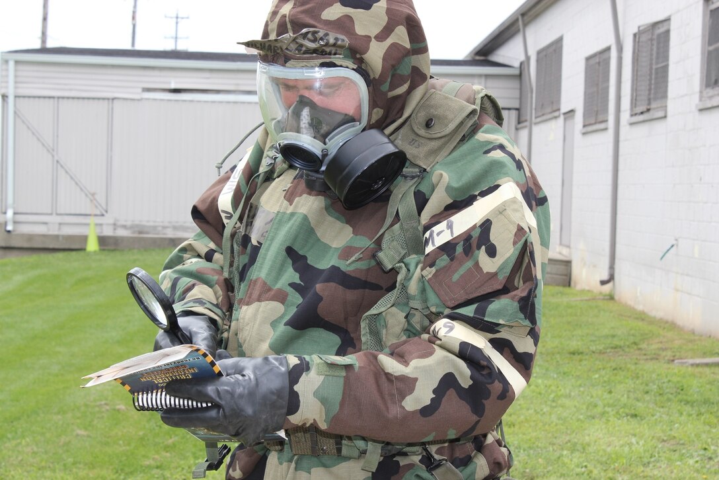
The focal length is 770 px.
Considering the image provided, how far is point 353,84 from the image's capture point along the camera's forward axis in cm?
213

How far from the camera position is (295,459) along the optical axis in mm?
2016

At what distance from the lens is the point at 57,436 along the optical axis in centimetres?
557

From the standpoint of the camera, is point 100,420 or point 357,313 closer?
point 357,313

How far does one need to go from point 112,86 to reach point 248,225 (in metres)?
17.1

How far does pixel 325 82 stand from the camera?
2.11 m

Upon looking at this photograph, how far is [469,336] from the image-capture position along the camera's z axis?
1.74 m

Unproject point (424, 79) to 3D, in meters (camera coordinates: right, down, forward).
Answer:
(0.19, -0.47, 2.26)

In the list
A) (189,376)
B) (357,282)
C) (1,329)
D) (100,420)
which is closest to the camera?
(189,376)

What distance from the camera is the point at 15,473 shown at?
4.91m

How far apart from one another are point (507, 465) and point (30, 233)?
1742 centimetres

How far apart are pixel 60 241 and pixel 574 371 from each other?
13.9m

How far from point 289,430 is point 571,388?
4.77 metres

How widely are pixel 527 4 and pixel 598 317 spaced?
25.8 feet

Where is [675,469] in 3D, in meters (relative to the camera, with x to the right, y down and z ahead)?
(1.87, 1.36, 4.53)

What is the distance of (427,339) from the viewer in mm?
1795

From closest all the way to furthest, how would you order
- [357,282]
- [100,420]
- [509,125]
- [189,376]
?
[189,376] < [357,282] < [100,420] < [509,125]

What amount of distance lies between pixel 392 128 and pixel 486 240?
602mm

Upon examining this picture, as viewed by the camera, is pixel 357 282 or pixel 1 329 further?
pixel 1 329

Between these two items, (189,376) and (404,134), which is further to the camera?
(404,134)

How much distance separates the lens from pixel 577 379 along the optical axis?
21.6 ft

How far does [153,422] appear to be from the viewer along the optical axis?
584cm

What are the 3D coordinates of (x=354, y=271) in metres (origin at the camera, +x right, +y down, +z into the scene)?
(-0.01, 0.08, 2.03)
